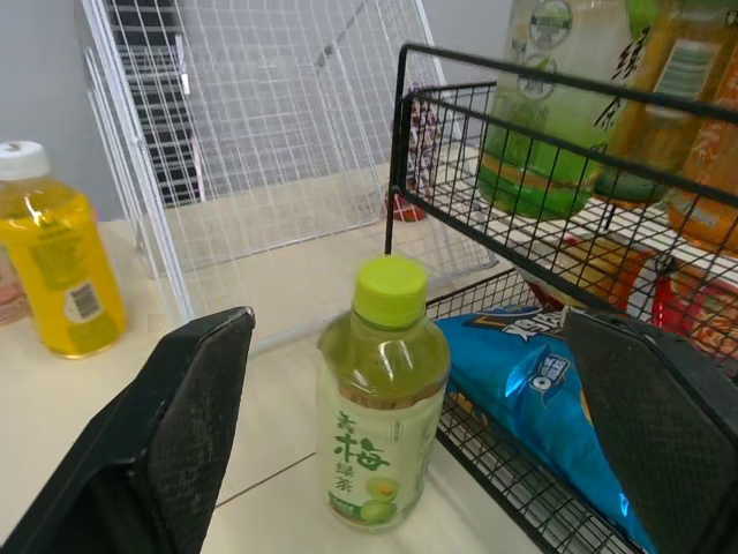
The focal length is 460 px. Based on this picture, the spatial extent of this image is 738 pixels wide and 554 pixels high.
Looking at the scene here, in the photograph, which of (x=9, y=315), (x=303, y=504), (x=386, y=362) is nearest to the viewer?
(x=386, y=362)

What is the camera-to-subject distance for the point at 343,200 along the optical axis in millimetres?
590

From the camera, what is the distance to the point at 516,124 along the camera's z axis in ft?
0.716

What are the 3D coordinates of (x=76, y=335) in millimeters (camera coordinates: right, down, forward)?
(-222, 43, 339)

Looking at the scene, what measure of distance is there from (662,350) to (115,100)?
29.8cm

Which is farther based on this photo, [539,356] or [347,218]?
[347,218]

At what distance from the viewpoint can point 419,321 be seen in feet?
0.636

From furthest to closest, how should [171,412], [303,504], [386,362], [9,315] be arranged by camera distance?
1. [9,315]
2. [303,504]
3. [386,362]
4. [171,412]

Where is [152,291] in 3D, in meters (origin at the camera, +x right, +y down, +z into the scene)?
(-0.203, 0.012, 0.421)

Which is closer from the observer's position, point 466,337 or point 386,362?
point 386,362

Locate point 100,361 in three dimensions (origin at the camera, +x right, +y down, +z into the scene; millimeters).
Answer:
(-212, 66, 353)

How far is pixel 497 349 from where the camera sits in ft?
0.862

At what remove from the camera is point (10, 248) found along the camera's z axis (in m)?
0.293

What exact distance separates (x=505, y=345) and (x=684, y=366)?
0.199 metres

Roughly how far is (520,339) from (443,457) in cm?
9.1

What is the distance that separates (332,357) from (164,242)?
0.155 m

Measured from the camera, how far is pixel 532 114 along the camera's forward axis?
0.220m

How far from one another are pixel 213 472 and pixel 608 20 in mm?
228

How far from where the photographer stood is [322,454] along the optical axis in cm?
23.6

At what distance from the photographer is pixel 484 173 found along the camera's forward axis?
0.237 m

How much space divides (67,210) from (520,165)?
0.957 feet

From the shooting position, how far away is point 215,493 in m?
0.076

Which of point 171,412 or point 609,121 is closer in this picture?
point 171,412
